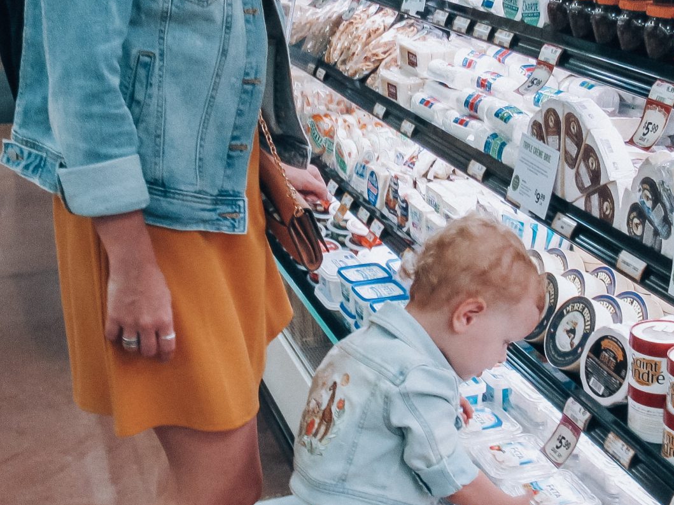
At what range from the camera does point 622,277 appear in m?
2.40

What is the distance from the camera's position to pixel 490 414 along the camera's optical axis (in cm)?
245

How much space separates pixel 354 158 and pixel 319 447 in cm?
172

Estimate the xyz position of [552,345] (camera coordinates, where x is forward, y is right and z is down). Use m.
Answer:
(2.18, 0.43, 0.18)

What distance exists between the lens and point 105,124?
5.01ft

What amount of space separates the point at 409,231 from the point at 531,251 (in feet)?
1.73

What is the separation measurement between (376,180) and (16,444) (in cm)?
135

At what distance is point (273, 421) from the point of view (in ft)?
11.1

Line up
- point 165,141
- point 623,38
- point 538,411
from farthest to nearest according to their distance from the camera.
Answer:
point 538,411 → point 623,38 → point 165,141

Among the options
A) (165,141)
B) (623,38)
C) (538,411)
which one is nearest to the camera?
(165,141)

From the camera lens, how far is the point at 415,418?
5.80 feet

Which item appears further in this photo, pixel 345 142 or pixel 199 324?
pixel 345 142

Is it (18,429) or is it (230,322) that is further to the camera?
(18,429)

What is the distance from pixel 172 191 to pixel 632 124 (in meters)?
0.98

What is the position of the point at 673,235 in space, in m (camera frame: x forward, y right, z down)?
(1.71, 0.53, -0.03)

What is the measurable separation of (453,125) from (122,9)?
122cm

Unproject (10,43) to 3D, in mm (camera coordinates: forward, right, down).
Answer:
(5601, -1612, -1036)

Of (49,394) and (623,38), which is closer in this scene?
(623,38)

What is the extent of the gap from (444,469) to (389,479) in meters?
0.11

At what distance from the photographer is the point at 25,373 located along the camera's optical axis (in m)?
3.89

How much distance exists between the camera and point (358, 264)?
117 inches

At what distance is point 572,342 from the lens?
2123 mm

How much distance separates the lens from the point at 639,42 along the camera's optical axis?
195 cm
